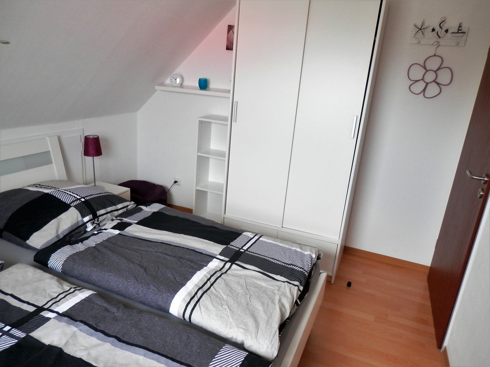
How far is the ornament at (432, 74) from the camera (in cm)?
257.0
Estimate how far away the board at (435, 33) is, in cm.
249.5
